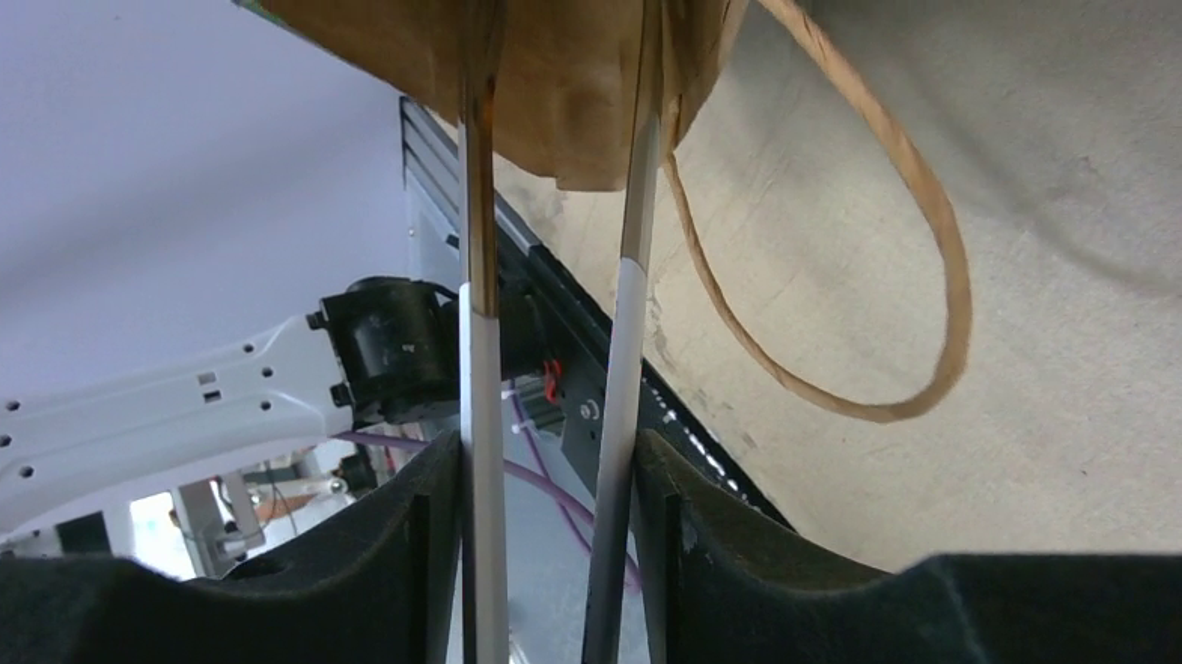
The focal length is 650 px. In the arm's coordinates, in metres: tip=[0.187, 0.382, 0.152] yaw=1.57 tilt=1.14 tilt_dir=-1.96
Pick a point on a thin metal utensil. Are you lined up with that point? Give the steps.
Thin metal utensil: pixel (603, 618)
Where the gripper would land if lowered straight down: (948, 316)
Offset right in the picture ~ 0.040 m (as if seen from straight overhead; perspective puts the point's pixel left of the landing spot)
Offset up in the picture ~ -0.014 m
Picture right, in the arm's axes = (cos(yaw), sin(yaw)) = (cos(1.57), sin(1.57)) = (0.001, 1.000)
Picture up, in the arm's axes = (-sin(yaw), cos(yaw)) = (-1.000, 0.001)
Move = offset right * picture right + offset up * picture up = 0.040 * (0.001, 1.000) + (-0.014) * (-1.000, 0.001) = (0.014, 0.040) m
New position = tip + move = (0.187, 0.382) + (0.014, 0.040) = (0.201, 0.422) m
Distance to move = sqrt(0.014**2 + 0.040**2) = 0.042 m
Lined up (within 0.02 m)? 0.042 >= 0.02, so no
